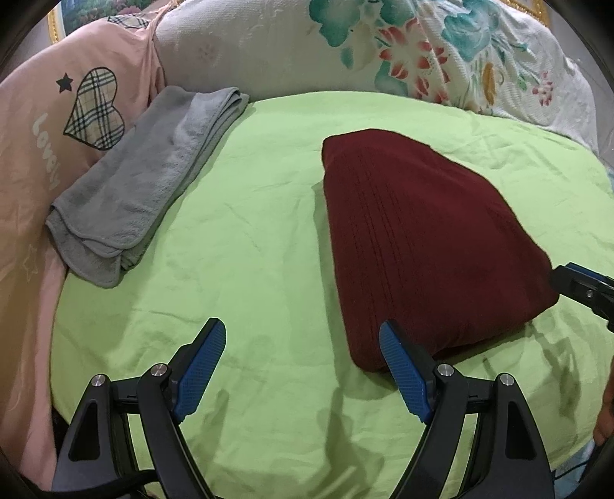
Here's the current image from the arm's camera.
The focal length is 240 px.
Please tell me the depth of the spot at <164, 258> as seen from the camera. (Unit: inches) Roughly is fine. about 12 in
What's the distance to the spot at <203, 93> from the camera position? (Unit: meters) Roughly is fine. about 0.45 m
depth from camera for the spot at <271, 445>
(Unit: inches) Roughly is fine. about 6 in
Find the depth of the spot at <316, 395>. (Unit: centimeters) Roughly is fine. about 19 cm
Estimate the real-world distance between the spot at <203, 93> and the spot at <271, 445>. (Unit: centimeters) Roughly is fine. about 68 cm
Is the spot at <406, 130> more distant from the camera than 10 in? yes
